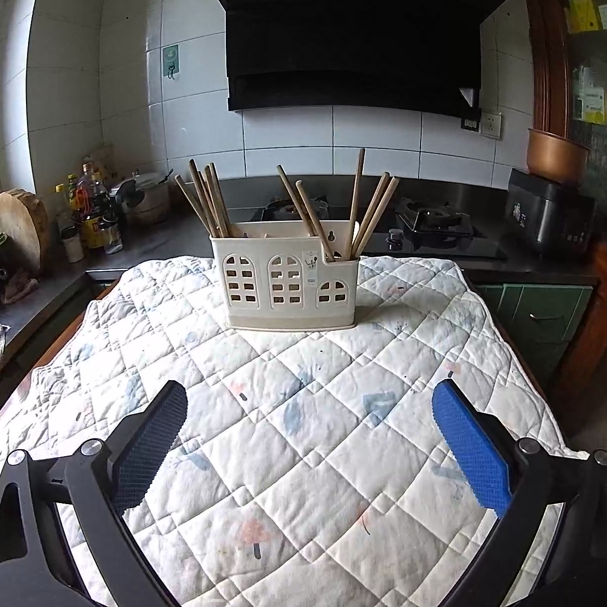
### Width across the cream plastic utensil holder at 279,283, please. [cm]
18.5

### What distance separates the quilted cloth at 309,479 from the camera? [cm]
24.9

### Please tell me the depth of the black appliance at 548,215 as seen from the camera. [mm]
658

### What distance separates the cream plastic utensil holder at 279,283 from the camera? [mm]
407

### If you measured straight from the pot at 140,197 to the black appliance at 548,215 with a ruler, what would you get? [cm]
129.4

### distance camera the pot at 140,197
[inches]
35.7

